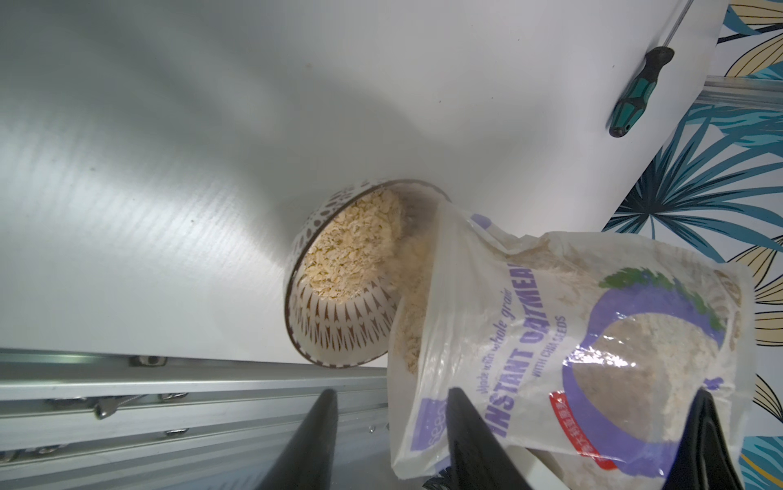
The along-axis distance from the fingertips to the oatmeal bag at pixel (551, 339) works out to 3 cm.
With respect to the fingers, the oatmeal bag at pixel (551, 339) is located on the right.
